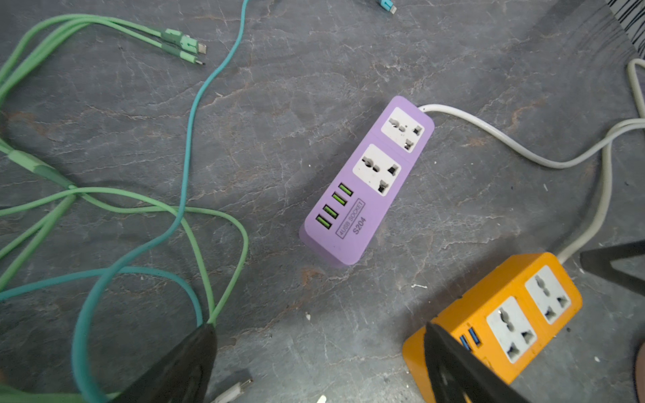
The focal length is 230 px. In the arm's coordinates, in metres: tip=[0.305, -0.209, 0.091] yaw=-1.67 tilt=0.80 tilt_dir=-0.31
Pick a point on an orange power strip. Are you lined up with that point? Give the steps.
Orange power strip: pixel (509, 315)
Where the gripper would land if lowered straight down: (295, 310)
Error right in the picture: about 0.164 m
Error up in the picture: about -0.006 m
Picture right, in the arm's axes = (cos(yaw), sin(yaw)) = (cos(-1.67), sin(-1.67)) = (-0.099, -0.995)
Picture up, in the arm's axes = (-sin(yaw), cos(yaw)) = (0.995, -0.099)
Move = error right * picture right + error up * picture up = 0.164 * (-0.099, -0.995) + (-0.006) * (0.995, -0.099) = (-0.022, -0.163) m
Goal = tip + move = (0.305, -0.209) + (-0.022, -0.163) = (0.283, -0.372) m
Distance to move = sqrt((-0.022)^2 + (-0.163)^2) = 0.164 m
Lined up (within 0.02 m)? 0.164 >= 0.02, so no
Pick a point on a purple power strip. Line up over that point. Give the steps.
Purple power strip: pixel (339, 227)
Where the gripper would land if lowered straight down: (295, 310)
Error right in the picture: about 0.029 m
Error up in the picture: about 0.056 m
Picture right, in the arm's axes = (cos(yaw), sin(yaw)) = (cos(-1.67), sin(-1.67)) = (-0.099, -0.995)
Picture up, in the arm's axes = (-sin(yaw), cos(yaw)) = (0.995, -0.099)
Move = error right * picture right + error up * picture up = 0.029 * (-0.099, -0.995) + 0.056 * (0.995, -0.099) = (0.053, -0.034) m
Goal = tip + move = (0.305, -0.209) + (0.053, -0.034) = (0.358, -0.243) m
Distance to move = sqrt(0.053^2 + (-0.034)^2) = 0.063 m
Lined up to begin with (within 0.02 m)? 0.063 >= 0.02, so no
